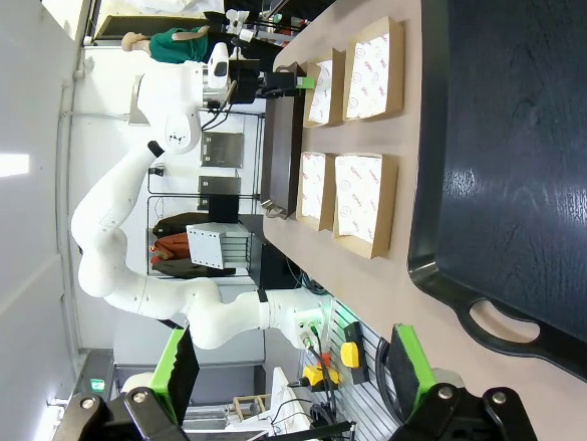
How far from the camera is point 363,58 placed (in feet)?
1.738

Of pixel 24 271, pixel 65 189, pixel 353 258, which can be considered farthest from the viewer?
pixel 65 189

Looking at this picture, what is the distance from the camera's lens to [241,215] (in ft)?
8.245

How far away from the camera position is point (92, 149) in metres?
3.851

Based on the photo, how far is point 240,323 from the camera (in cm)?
98.2

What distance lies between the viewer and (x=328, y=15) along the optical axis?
0.703 m

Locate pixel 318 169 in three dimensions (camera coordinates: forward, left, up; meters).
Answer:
(0.699, -0.049, 0.099)

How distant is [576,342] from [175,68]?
729 millimetres

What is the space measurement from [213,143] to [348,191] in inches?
155.73

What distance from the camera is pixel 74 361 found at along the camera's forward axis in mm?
3821

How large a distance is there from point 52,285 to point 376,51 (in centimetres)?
415.9

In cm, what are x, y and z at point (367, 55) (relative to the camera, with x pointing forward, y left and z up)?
(51.9, -11.6, 25.6)

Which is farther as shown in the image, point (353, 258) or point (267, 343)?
point (267, 343)

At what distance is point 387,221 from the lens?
0.491 meters

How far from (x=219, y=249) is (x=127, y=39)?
1995mm

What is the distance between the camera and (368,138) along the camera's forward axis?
0.558 metres

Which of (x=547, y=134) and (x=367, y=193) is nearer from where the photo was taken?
(x=547, y=134)

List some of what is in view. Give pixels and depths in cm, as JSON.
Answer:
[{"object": "black tray", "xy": [524, 135], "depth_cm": 27.5}]
